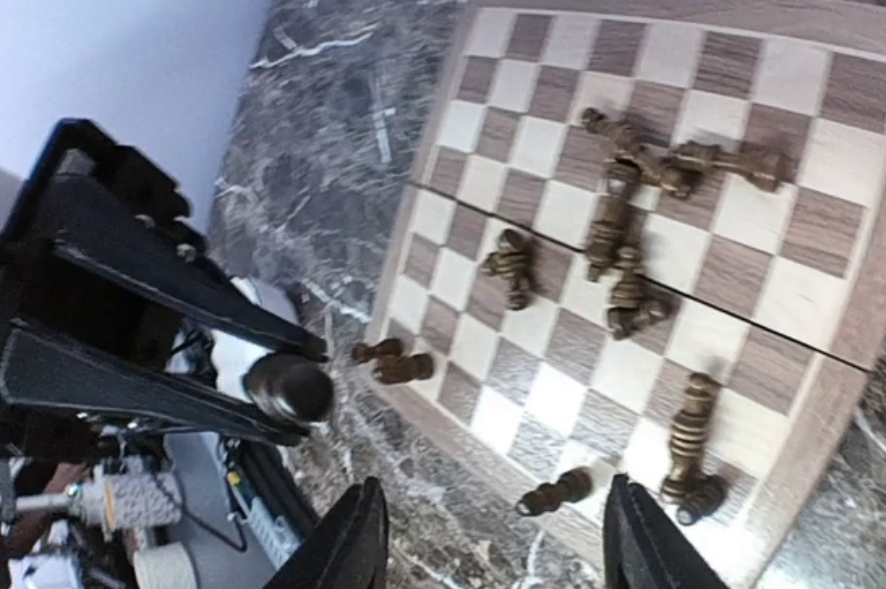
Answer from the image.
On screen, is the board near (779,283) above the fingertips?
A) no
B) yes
B
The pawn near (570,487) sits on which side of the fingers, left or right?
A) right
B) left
A
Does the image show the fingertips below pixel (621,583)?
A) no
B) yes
A
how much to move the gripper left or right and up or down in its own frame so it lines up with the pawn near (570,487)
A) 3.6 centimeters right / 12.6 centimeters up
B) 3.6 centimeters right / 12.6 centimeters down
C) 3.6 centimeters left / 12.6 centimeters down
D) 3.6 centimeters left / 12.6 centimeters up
B
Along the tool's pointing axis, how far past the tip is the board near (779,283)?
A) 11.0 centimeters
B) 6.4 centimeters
A
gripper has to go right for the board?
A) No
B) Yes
B
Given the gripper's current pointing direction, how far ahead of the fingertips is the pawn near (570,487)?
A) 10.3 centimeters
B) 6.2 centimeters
A
